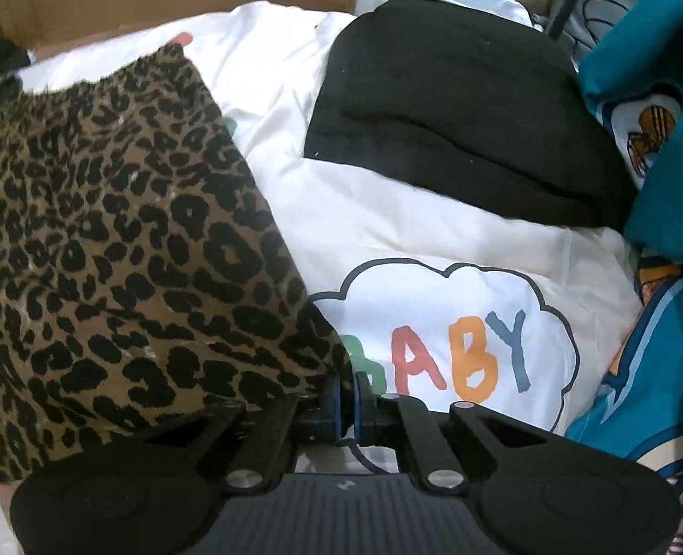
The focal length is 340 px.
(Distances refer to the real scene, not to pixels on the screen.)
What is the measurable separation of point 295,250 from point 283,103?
0.470ft

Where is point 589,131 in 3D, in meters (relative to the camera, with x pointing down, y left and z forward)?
(-0.146, -0.236, 0.245)

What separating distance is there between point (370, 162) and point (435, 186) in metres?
0.049

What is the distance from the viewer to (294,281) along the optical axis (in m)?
0.184

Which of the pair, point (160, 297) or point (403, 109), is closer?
point (160, 297)

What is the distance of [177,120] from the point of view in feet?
0.763

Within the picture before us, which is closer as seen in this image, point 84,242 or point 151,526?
point 151,526

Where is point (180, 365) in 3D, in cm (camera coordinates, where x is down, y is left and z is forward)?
(4.6, 8.7, 16.6)

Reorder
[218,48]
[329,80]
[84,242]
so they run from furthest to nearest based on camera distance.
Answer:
[218,48], [329,80], [84,242]

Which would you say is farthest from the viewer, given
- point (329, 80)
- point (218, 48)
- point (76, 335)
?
point (218, 48)

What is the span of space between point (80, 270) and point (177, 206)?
0.281ft

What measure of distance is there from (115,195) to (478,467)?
265mm

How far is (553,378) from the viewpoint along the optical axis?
0.616 feet

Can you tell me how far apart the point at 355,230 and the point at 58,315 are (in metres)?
0.214

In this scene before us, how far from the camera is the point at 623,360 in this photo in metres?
0.185

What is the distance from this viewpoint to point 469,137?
224 mm

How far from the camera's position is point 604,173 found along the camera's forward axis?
0.227 metres

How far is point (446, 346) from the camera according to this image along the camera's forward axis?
192 mm

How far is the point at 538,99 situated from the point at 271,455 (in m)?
0.343

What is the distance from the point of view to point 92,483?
0.143 ft

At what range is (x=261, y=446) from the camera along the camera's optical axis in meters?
0.066

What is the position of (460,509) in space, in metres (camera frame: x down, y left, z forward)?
(0.038, -0.020, 0.045)
